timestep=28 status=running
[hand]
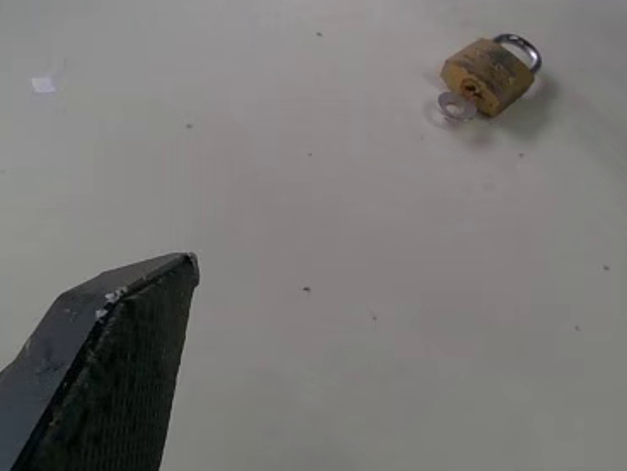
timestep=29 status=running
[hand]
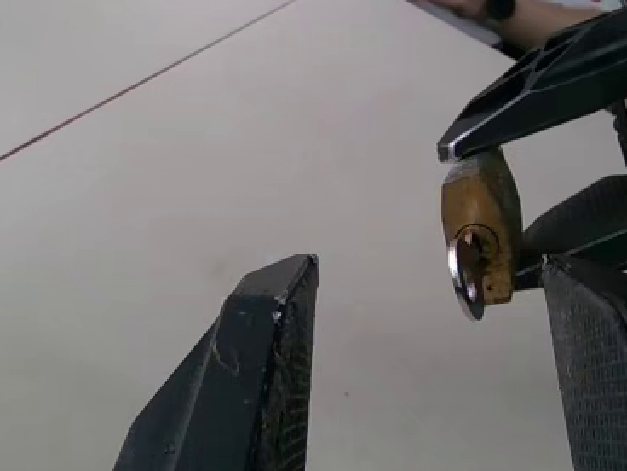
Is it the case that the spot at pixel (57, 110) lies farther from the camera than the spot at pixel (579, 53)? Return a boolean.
True
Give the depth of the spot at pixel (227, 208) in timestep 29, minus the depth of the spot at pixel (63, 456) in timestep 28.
22.9 centimetres.
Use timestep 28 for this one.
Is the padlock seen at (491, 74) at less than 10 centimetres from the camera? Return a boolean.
False
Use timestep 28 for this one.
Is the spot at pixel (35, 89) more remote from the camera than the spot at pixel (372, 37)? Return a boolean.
False
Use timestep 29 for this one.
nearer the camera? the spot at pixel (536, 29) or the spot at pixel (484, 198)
The spot at pixel (484, 198).
